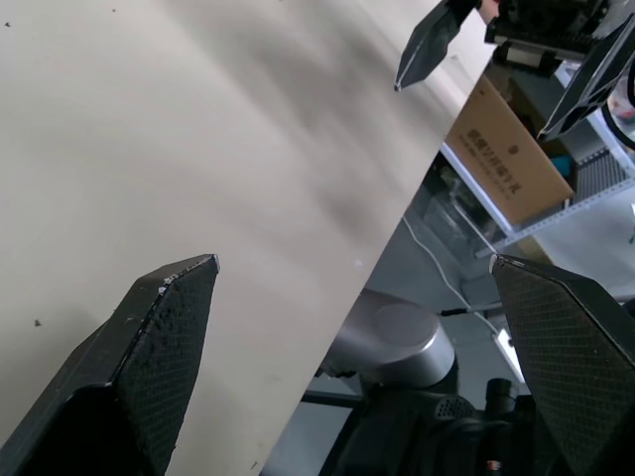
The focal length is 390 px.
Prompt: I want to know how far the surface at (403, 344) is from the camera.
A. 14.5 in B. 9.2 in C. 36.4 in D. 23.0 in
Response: A

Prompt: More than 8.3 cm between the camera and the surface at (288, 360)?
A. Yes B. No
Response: A

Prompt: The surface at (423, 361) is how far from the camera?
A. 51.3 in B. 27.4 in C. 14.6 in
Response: C

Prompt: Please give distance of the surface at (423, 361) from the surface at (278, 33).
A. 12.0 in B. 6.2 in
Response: A

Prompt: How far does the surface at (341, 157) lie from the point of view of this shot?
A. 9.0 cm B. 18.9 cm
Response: B

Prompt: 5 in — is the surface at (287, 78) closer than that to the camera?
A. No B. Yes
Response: A

